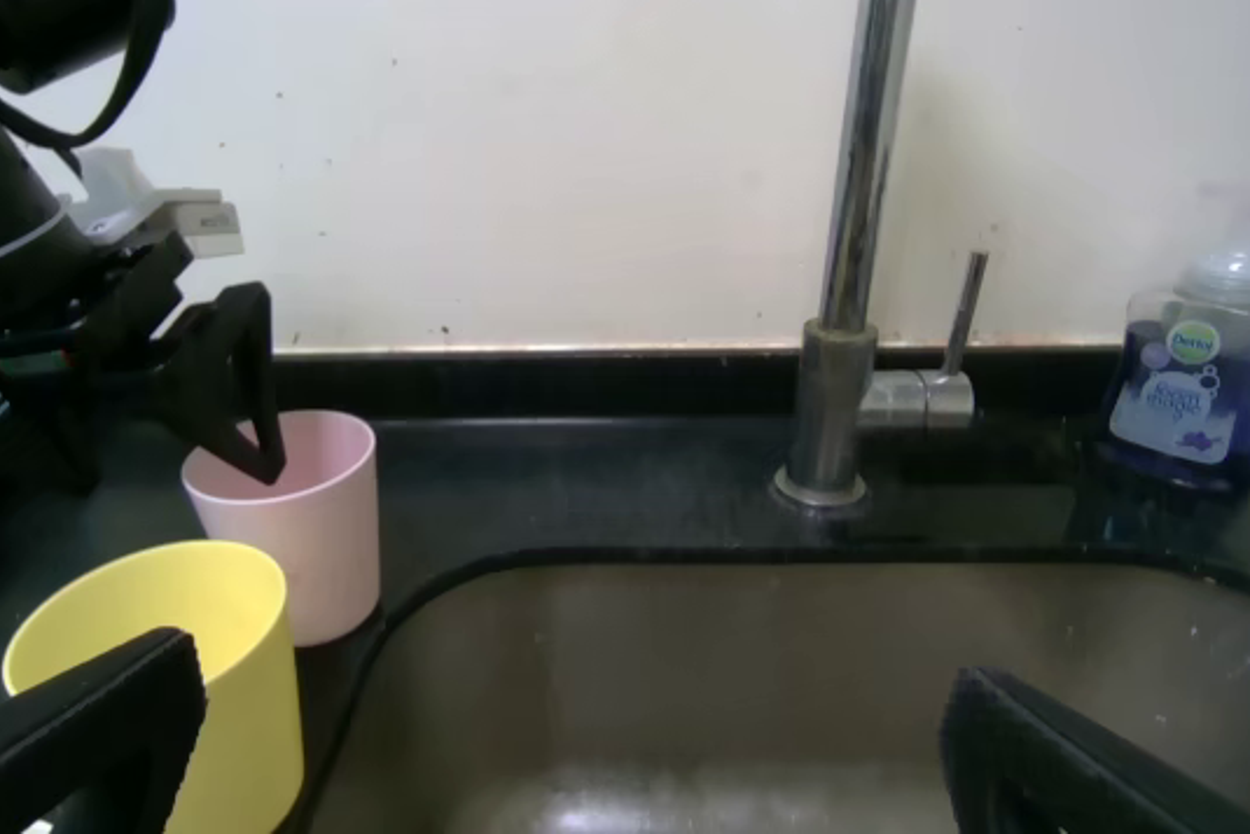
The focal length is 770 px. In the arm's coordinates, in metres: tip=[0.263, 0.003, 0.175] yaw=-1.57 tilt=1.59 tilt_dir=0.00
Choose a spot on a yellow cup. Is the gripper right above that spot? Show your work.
Yellow cup: at (248, 730)
Going straight down, the gripper lands: below the picture
Offset right in the picture: about -0.104 m
Offset up in the picture: about 0.082 m
Picture right, in the arm's axes = (cos(yaw), sin(yaw)) = (cos(-1.57), sin(-1.57)) = (0.001, -1.000)
Picture up, in the arm's axes = (-sin(yaw), cos(yaw)) = (1.000, 0.001)
Move = offset right * picture right + offset up * picture up = -0.104 * (0.001, -1.000) + 0.082 * (1.000, 0.001) = (0.082, 0.104) m
New position = tip + move = (0.263, 0.003) + (0.082, 0.104) = (0.345, 0.107) m
Length of the move = sqrt(0.082^2 + 0.104^2) = 0.132 m
Lined up (within 0.02 m)? 0.132 >= 0.02, so no
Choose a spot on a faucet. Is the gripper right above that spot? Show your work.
Faucet: at (858, 251)
Going straight down, the gripper lands: below the picture
Offset right in the picture: about 0.138 m
Offset up in the picture: about 0.312 m
Picture right, in the arm's axes = (cos(yaw), sin(yaw)) = (cos(-1.57), sin(-1.57)) = (0.001, -1.000)
Picture up, in the arm's axes = (-sin(yaw), cos(yaw)) = (1.000, 0.001)
Move = offset right * picture right + offset up * picture up = 0.138 * (0.001, -1.000) + 0.312 * (1.000, 0.001) = (0.312, -0.138) m
New position = tip + move = (0.263, 0.003) + (0.312, -0.138) = (0.575, -0.135) m
Length of the move = sqrt(0.312^2 + (-0.138)^2) = 0.341 m
Lined up (within 0.02 m)? 0.341 >= 0.02, so no
